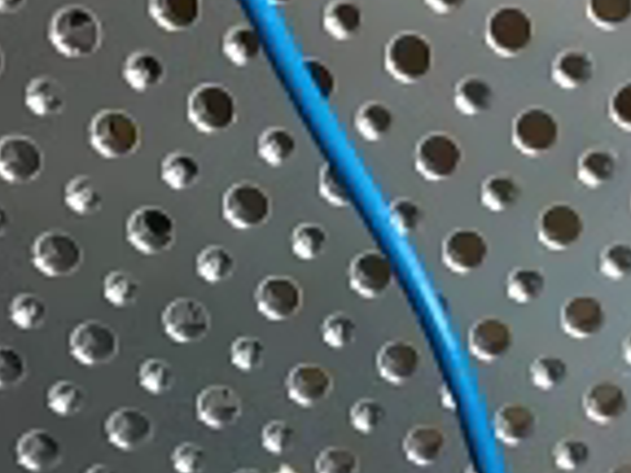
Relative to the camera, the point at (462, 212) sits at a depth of 26.7 centimetres.
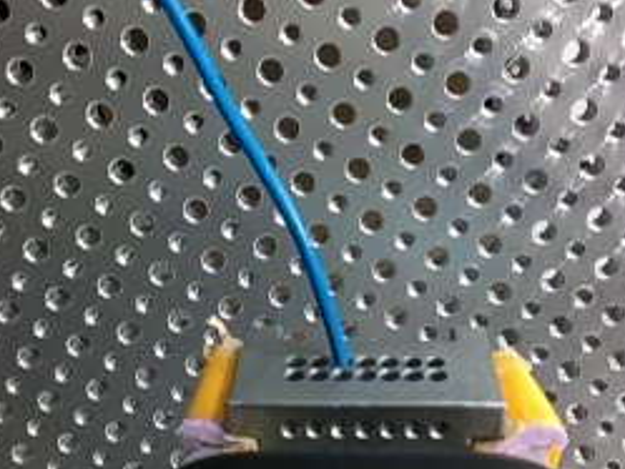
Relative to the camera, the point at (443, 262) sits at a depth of 28.0 centimetres.
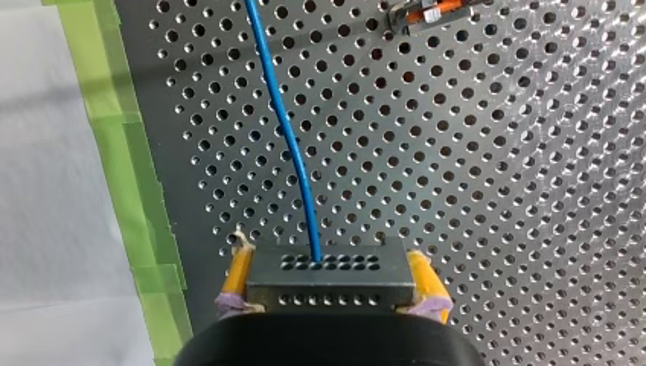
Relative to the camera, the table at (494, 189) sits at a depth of 35.8 centimetres.
